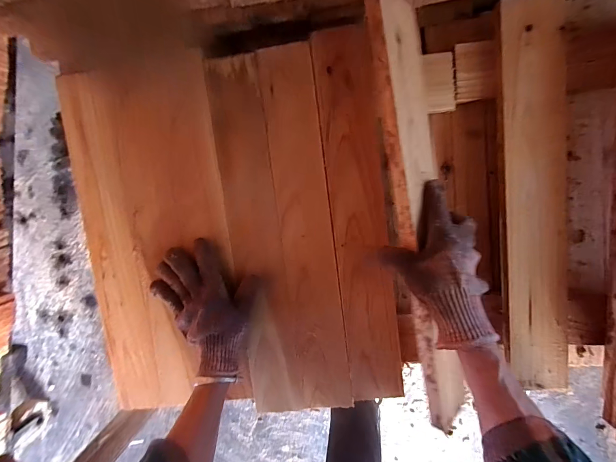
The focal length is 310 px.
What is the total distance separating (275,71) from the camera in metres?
0.40

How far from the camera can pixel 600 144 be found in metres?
0.41

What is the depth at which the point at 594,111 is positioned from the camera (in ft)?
1.30

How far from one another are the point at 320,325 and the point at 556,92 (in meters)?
0.42

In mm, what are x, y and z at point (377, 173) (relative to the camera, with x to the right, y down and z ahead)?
(91, -75, 402)

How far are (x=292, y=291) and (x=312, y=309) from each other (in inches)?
1.50

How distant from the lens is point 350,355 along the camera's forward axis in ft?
1.42

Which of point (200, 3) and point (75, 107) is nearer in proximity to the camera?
point (200, 3)

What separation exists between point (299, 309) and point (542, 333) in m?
0.32

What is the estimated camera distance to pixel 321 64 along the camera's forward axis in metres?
0.39

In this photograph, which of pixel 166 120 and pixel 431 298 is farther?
pixel 166 120

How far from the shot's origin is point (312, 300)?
1.395 feet

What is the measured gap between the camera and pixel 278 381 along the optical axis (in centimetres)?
44.7

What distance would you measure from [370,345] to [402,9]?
0.42 meters

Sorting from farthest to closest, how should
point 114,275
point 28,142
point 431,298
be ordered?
point 28,142, point 114,275, point 431,298

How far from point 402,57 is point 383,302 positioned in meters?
0.30

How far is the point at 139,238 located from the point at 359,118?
350mm

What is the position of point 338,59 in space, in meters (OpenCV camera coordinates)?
(0.039, -0.219, 0.388)

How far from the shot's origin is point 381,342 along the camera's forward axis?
42.4 centimetres

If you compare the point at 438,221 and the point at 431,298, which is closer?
the point at 431,298

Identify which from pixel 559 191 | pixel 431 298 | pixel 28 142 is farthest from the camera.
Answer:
pixel 28 142

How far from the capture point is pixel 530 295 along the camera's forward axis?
401mm

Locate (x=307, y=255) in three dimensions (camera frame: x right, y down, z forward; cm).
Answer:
(-0.1, 3.4, 42.0)
